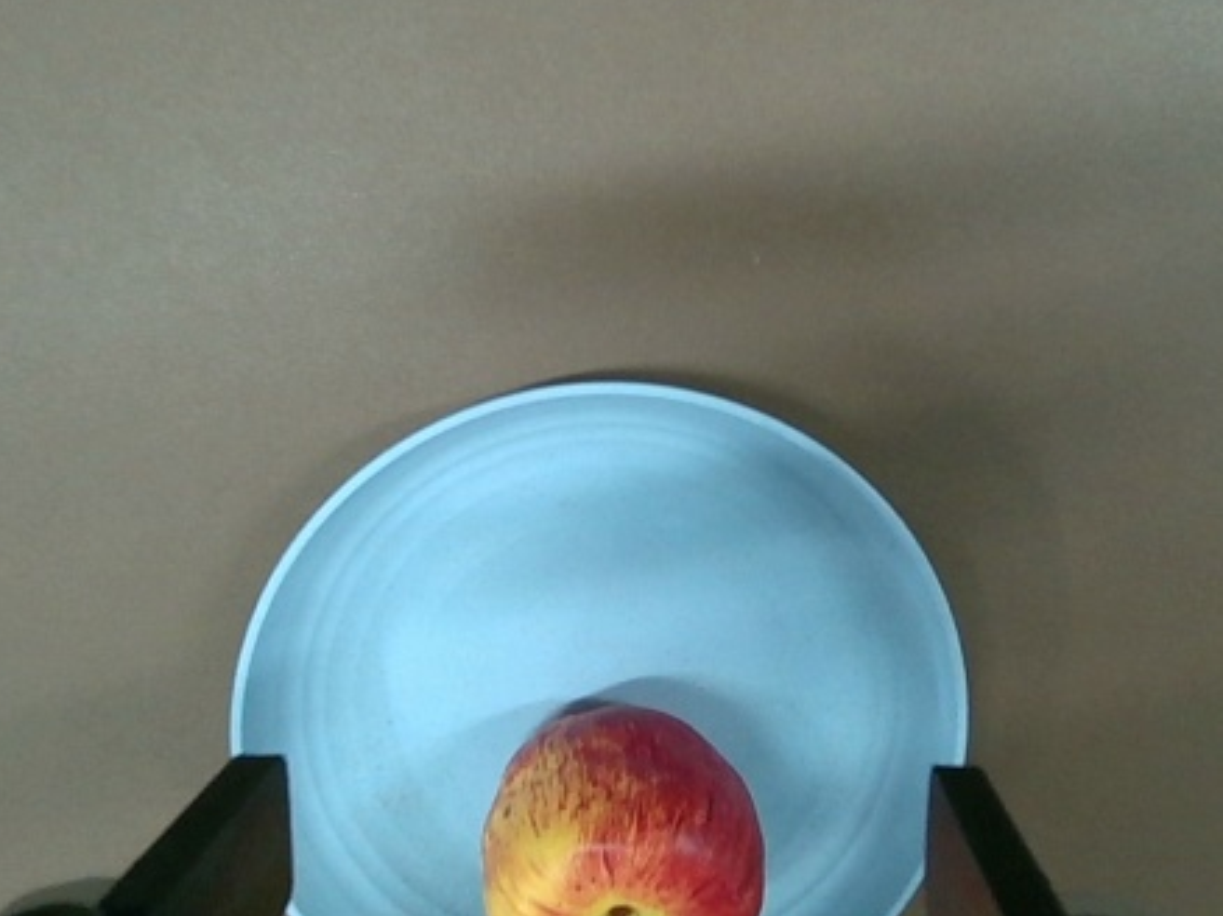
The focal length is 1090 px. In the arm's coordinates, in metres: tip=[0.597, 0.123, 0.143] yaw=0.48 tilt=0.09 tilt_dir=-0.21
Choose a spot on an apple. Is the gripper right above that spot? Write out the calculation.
Apple: at (624, 839)
Spot straight below the gripper: (606, 568)
Gap right in the image: about 0.002 m
Gap up in the image: about -0.051 m
Image right, in the arm's axes = (cos(yaw), sin(yaw)) = (cos(0.48), sin(0.48)) = (0.887, 0.462)
Image up, in the arm's axes = (-sin(yaw), cos(yaw)) = (-0.462, 0.887)
Move = gap right * image right + gap up * image up = 0.002 * (0.887, 0.462) + (-0.051) * (-0.462, 0.887) = (0.025, -0.044) m
Target = tip + move = (0.597, 0.123) + (0.025, -0.044) = (0.622, 0.079) m
Length of the move = sqrt(0.025^2 + (-0.044)^2) = 0.051 m
Lined up (within 0.02 m)? 0.051 >= 0.02, so no
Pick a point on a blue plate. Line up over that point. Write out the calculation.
Blue plate: at (649, 545)
Spot straight below the gripper: (606, 568)
Gap right in the image: about 0.012 m
Gap up in the image: about 0.006 m
Image right, in the arm's axes = (cos(yaw), sin(yaw)) = (cos(0.48), sin(0.48)) = (0.887, 0.462)
Image up, in the arm's axes = (-sin(yaw), cos(yaw)) = (-0.462, 0.887)
Move = gap right * image right + gap up * image up = 0.012 * (0.887, 0.462) + 0.006 * (-0.462, 0.887) = (0.008, 0.011) m
Target = tip + move = (0.597, 0.123) + (0.008, 0.011) = (0.605, 0.134) m
Length of the move = sqrt(0.008^2 + 0.011^2) = 0.014 m
Already lined up (within 0.02 m)? 0.014 < 0.02, so yes
